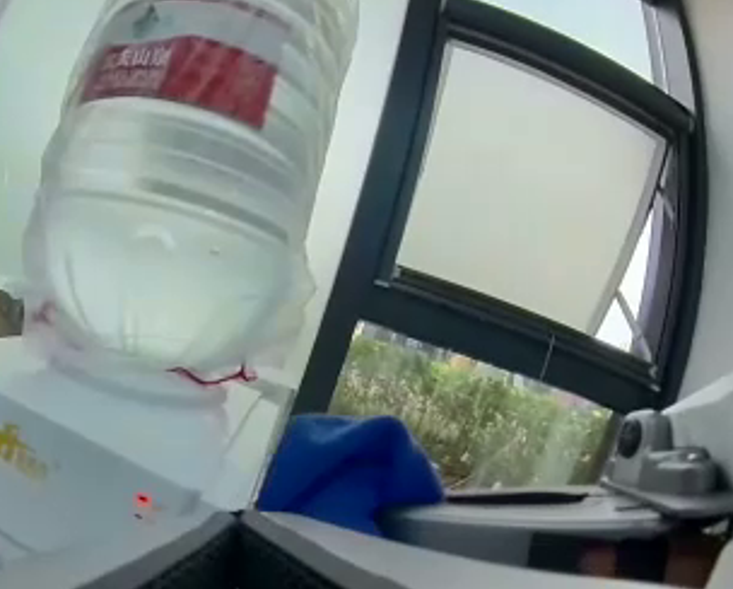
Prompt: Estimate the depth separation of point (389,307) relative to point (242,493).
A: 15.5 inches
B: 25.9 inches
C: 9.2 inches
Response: B

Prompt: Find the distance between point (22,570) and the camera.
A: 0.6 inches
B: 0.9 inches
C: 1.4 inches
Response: C

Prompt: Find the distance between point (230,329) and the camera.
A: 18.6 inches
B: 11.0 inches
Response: B

